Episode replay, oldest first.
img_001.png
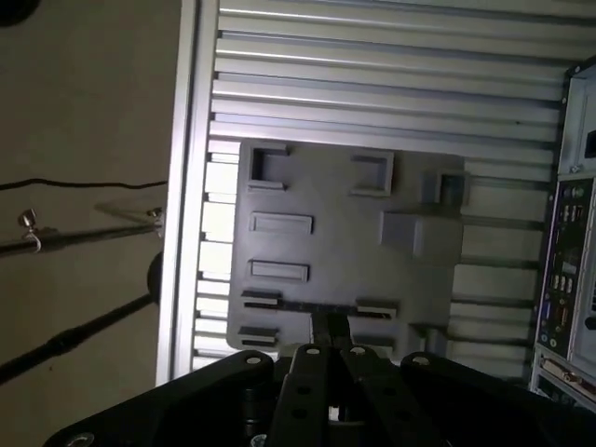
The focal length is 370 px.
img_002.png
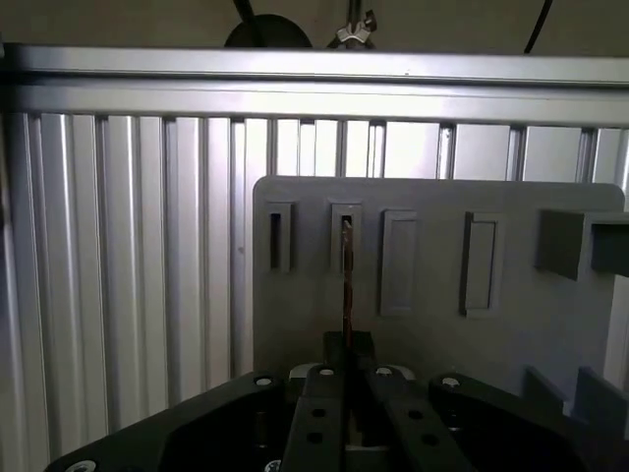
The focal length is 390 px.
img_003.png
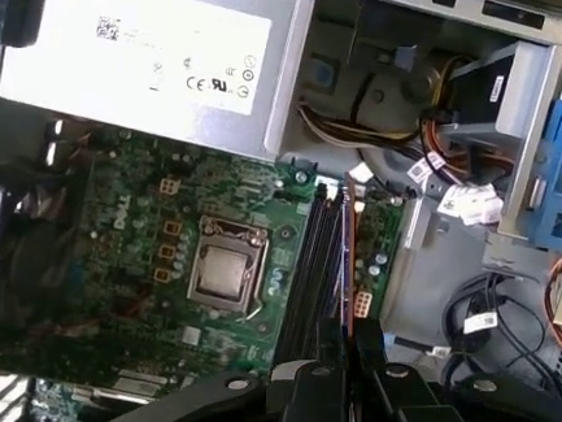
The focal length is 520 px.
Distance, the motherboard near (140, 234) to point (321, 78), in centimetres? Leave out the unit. 17.7
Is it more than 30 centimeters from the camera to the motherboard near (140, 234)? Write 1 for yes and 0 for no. 1
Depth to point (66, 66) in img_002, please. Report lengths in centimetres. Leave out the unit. 21.8
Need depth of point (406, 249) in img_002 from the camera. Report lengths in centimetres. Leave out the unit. 21.0
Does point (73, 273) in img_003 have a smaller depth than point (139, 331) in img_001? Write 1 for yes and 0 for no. 1
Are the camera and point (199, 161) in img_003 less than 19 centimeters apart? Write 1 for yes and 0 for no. 0
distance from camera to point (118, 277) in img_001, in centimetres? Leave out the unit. 116.8
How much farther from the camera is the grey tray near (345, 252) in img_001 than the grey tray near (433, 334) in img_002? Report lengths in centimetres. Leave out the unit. 13.2
